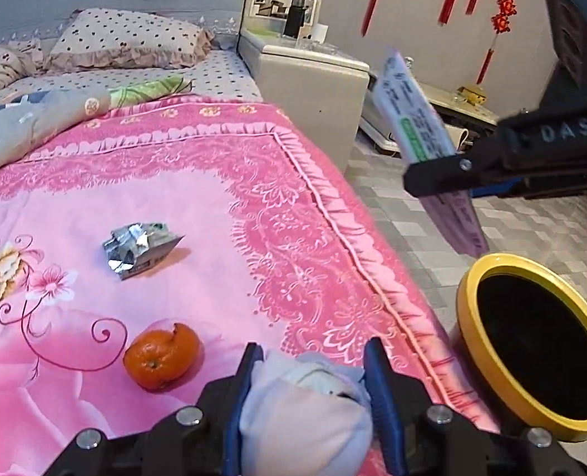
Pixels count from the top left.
Prompt: Who's farther from the camera here, the yellow-rimmed bin located at 468,289 or the white nightstand located at 312,83?
Response: the white nightstand

Prompt: Who's farther from the camera here, the point at 516,421 or the pink floral blanket located at 51,200?
Response: the pink floral blanket located at 51,200

Prompt: Who's farther from the camera here, the orange peel located at 162,358 or the point at 201,156?
Response: the point at 201,156

Prompt: Who's farther from the camera here, the crumpled silver wrapper located at 140,247 or the crumpled white tissue wad located at 307,444?
Response: the crumpled silver wrapper

Prompt: Who's farther from the camera here, the point at 409,255 or the point at 314,3?
Response: the point at 314,3

Prompt: Who's farther from the camera here, the point at 67,54 or the point at 507,23?
Response: the point at 507,23

Prompt: distance camera the point at 51,274
Response: 30.2 centimeters

